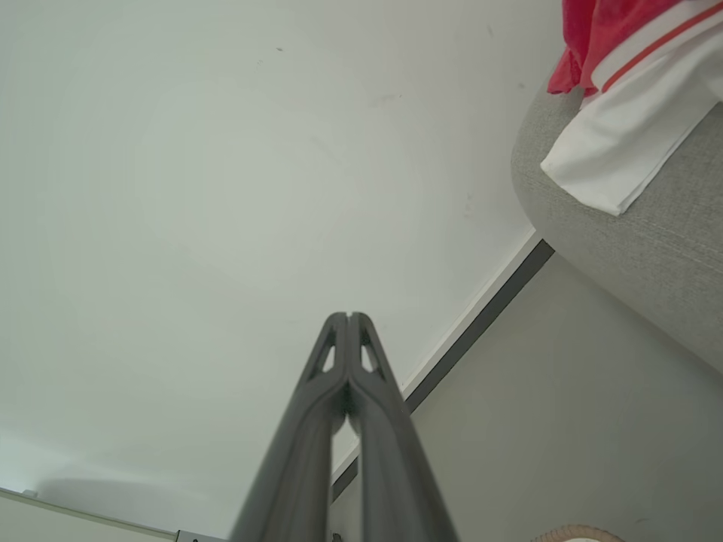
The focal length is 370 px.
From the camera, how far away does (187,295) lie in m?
0.68

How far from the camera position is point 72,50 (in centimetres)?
50.9

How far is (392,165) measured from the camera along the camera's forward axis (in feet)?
2.02

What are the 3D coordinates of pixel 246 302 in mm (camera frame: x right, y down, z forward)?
(-223, 61, 698)

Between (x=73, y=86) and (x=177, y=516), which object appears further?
(x=177, y=516)

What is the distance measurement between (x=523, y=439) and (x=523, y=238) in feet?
1.17

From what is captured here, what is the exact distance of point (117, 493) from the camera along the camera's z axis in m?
0.90

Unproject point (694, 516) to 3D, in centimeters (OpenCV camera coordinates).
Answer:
(36.2, 26.5, 36.0)

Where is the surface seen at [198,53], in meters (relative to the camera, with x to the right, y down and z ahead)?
(-0.231, -0.307, 0.527)

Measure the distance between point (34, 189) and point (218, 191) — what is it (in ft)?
0.98

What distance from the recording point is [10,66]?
50.7 cm

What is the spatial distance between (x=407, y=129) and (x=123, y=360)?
2.342 ft

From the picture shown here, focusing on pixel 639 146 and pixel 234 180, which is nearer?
pixel 639 146

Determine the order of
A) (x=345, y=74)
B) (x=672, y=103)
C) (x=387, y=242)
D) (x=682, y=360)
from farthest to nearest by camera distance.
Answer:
(x=387, y=242)
(x=345, y=74)
(x=682, y=360)
(x=672, y=103)

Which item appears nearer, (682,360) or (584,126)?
(584,126)

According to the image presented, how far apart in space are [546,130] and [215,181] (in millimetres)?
484

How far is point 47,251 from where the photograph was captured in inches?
24.51

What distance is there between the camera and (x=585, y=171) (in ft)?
0.79

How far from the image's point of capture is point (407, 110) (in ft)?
1.91

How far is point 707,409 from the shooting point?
0.40 meters

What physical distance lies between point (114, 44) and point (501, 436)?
86.3 centimetres

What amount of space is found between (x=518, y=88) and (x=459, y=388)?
577 mm

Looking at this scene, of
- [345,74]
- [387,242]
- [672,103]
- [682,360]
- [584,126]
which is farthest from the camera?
[387,242]
